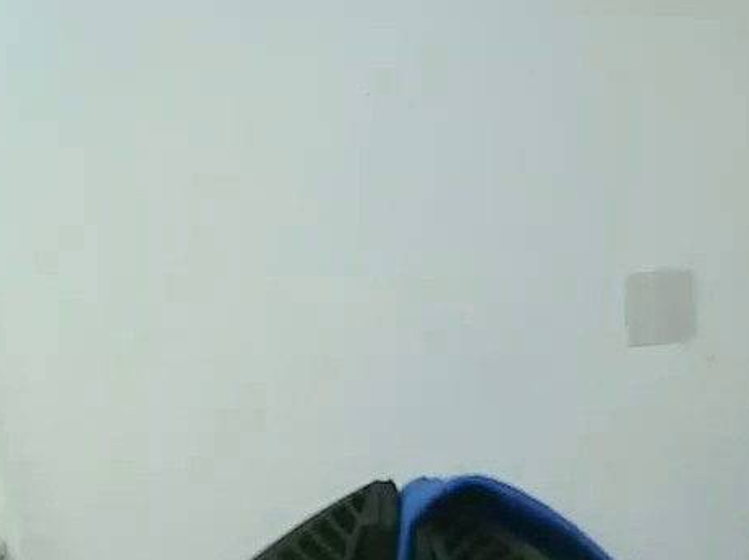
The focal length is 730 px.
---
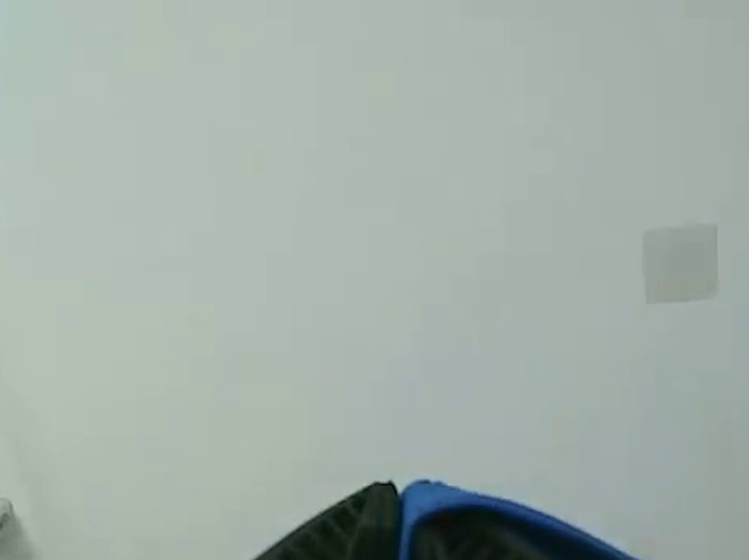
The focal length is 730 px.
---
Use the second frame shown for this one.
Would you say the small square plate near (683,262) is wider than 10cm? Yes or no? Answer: no
